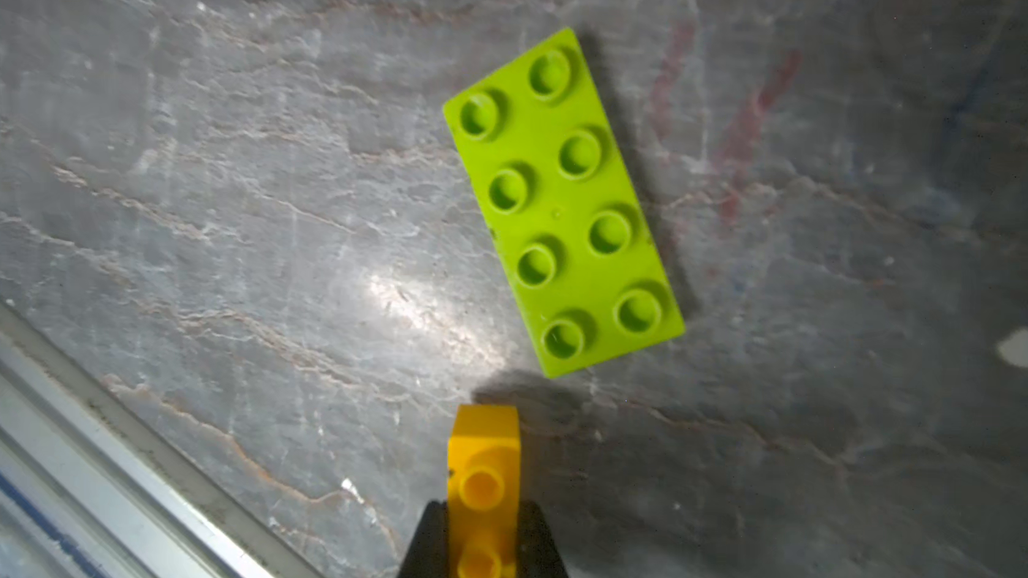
A gripper closing on the lime green brick at (529, 125) needs an opening of about 29mm.
distance from the lime green brick at (529, 125) to the yellow lego brick at (483, 441) is roughly 61mm
The estimated depth of the lime green brick at (529, 125) from the camera is 84mm.
